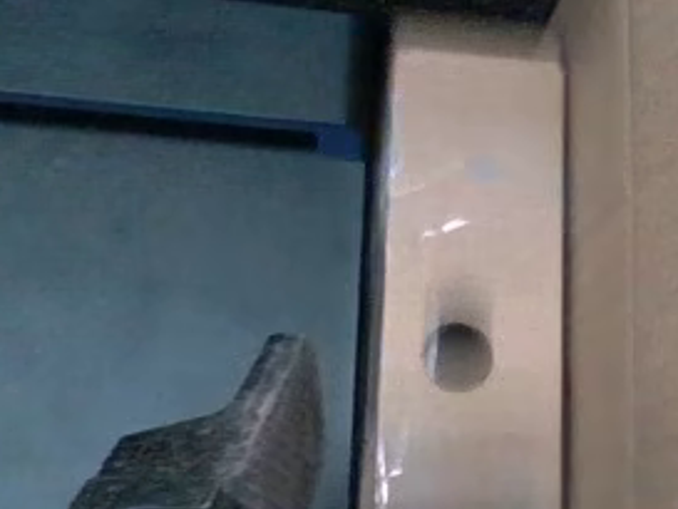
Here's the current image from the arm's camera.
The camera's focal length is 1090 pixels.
Based on this photo, what's the distance between the spot at [386, 127] and the spot at [286, 83] in cm? No need to be exact.
=> 4 centimeters
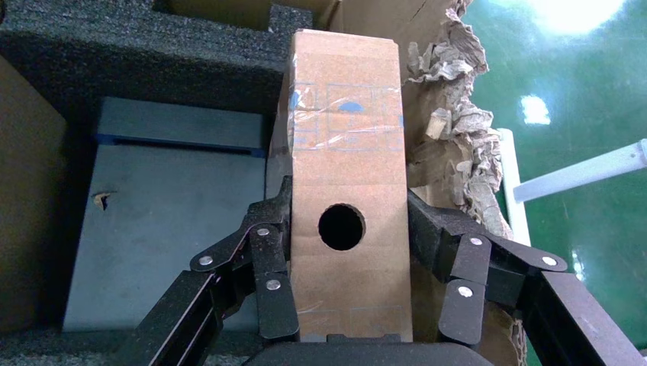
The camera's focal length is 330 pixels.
Based on this photo, what's the distance between the dark flat slab at pixel [167, 229] and the spot at [605, 300] in cm? No need to be exact.
=> 190 centimeters
